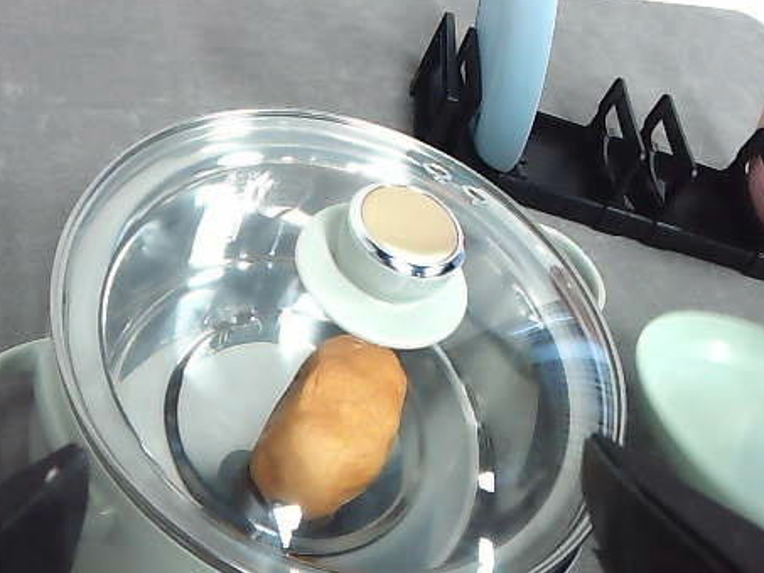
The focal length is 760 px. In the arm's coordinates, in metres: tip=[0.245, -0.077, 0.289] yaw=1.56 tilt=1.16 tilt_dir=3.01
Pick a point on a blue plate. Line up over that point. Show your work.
Blue plate: at (516, 22)
Spot straight below the gripper: below the picture
Gap right in the picture ≈ 0.146 m
Gap up in the picture ≈ 0.407 m
Picture right, in the arm's axes = (cos(yaw), sin(yaw)) = (cos(1.56), sin(1.56)) = (0.011, 1.000)
Picture up, in the arm's axes = (-sin(yaw), cos(yaw)) = (-1.000, 0.011)
Move = gap right * picture right + gap up * picture up = 0.146 * (0.011, 1.000) + 0.407 * (-1.000, 0.011) = (-0.405, 0.150) m
Target = tip + move = (0.245, -0.077) + (-0.405, 0.150) = (-0.160, 0.073) m
Length of the move = sqrt((-0.405)^2 + 0.150^2) = 0.432 m
Lined up before the move (within 0.02 m)? 0.432 >= 0.02, so no
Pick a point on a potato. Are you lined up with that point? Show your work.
Potato: at (329, 425)
Spot straight below the gripper: below the picture
Gap right in the picture ≈ 0.039 m
Gap up in the picture ≈ 0.118 m
Picture right, in the arm's axes = (cos(yaw), sin(yaw)) = (cos(1.56), sin(1.56)) = (0.011, 1.000)
Picture up, in the arm's axes = (-sin(yaw), cos(yaw)) = (-1.000, 0.011)
Move = gap right * picture right + gap up * picture up = 0.039 * (0.011, 1.000) + 0.118 * (-1.000, 0.011) = (-0.118, 0.040) m
Target = tip + move = (0.245, -0.077) + (-0.118, 0.040) = (0.127, -0.037) m
Length of the move = sqrt((-0.118)^2 + 0.040^2) = 0.125 m
Lined up (within 0.02 m)? 0.125 >= 0.02, so no
